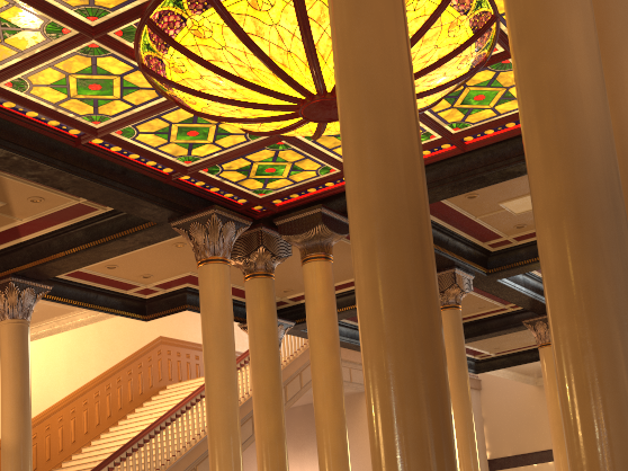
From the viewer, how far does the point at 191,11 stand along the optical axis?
7.46 m

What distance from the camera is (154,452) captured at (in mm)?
17600

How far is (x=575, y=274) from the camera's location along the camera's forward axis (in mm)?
3494

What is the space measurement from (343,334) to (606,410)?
14456 mm

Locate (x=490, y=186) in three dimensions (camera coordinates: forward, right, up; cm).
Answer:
(1187, 214, 60)

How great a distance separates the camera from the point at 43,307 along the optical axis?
15.4 meters

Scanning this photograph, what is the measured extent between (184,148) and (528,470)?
61.4 ft

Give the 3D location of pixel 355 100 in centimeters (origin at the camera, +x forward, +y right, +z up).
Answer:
(425, 18, 57)

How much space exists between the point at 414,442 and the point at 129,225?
325 inches

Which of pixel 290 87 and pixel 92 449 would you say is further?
pixel 92 449

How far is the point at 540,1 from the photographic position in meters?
3.85

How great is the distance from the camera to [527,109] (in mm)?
3803

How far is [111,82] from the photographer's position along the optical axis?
346 inches

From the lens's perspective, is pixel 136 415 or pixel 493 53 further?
pixel 136 415

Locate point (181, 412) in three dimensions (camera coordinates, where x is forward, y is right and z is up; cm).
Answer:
(1662, -217, -300)

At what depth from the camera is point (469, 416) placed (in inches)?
528

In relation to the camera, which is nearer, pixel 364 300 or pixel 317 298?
pixel 364 300

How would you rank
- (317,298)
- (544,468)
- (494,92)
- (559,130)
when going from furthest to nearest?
(544,468)
(317,298)
(494,92)
(559,130)

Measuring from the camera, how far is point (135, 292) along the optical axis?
14752 millimetres

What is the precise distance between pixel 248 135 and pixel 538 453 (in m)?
18.5

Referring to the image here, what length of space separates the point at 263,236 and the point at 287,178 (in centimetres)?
84

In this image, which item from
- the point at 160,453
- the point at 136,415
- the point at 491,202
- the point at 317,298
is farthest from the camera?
the point at 136,415

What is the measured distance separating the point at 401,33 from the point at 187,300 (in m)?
10.8
